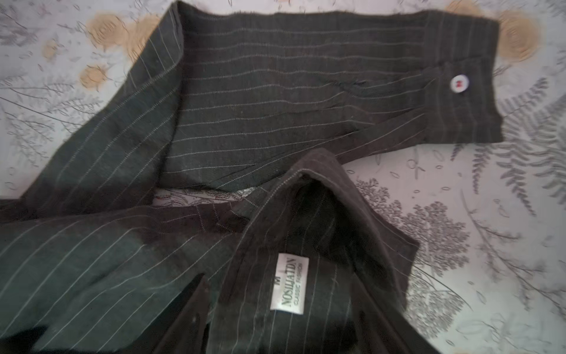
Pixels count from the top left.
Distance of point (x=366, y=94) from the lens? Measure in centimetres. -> I'd estimate 14.8 cm.
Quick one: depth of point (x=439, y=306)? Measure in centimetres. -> The camera is 14.1 cm from point (x=439, y=306).
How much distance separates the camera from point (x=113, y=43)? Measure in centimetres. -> It's about 16.5 cm away.
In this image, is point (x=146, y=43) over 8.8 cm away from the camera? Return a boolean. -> True
